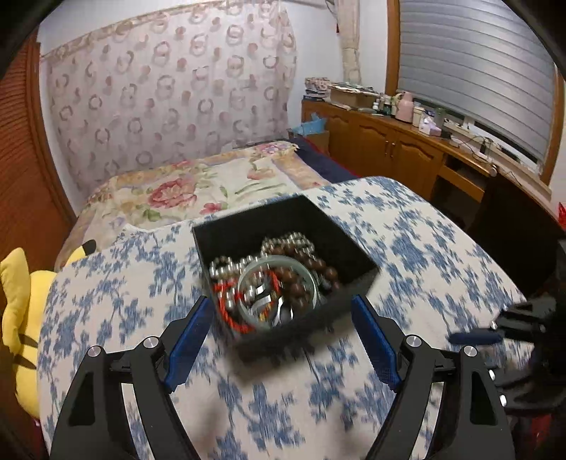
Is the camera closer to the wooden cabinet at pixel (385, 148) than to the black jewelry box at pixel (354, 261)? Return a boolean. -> False
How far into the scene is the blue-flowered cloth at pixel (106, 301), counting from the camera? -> It's 7.5 inches away.
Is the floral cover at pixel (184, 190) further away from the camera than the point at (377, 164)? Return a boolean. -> False
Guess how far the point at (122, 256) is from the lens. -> The depth is 9.7 inches.
